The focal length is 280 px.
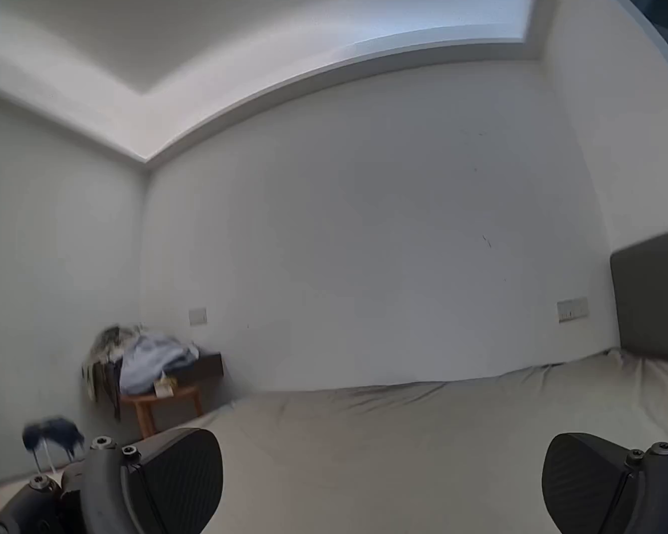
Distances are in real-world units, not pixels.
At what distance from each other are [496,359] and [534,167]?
101.7 cm

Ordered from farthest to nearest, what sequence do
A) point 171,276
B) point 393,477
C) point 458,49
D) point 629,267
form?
point 171,276
point 458,49
point 629,267
point 393,477

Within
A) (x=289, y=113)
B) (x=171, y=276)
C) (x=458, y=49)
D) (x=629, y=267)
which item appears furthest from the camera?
(x=171, y=276)

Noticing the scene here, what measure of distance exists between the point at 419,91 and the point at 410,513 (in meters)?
1.90

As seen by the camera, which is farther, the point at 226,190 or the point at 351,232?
the point at 226,190

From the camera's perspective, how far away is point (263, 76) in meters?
1.80

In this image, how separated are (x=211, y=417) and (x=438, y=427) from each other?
1.01 metres

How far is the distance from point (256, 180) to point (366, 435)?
1587 millimetres

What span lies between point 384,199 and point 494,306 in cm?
77.8

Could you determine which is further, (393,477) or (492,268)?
(492,268)

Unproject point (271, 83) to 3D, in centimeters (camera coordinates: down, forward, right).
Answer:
(-128.3, 174.8, -48.5)

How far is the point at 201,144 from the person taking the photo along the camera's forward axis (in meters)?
2.08

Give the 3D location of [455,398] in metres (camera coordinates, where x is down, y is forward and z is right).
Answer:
(0.492, 0.917, 0.440)

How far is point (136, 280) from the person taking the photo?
210.1cm

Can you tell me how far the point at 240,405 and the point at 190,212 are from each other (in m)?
1.41

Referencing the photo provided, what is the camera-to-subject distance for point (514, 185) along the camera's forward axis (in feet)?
3.96

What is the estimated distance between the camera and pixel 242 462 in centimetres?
66.9

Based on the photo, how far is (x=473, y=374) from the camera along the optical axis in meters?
1.16

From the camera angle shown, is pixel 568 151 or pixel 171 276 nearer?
pixel 568 151

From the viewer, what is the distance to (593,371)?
0.70m

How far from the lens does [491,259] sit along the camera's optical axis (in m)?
1.21

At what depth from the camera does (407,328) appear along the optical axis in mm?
1312

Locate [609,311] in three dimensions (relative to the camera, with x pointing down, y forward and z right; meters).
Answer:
(0.191, 0.930, 1.334)
